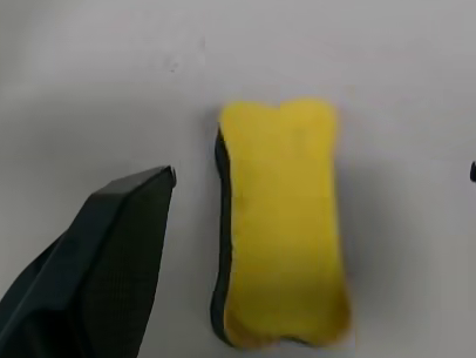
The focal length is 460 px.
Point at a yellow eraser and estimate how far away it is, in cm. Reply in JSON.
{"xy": [283, 217], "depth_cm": 12.6}
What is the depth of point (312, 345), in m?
0.112
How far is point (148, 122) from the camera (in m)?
0.148
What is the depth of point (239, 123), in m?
0.138
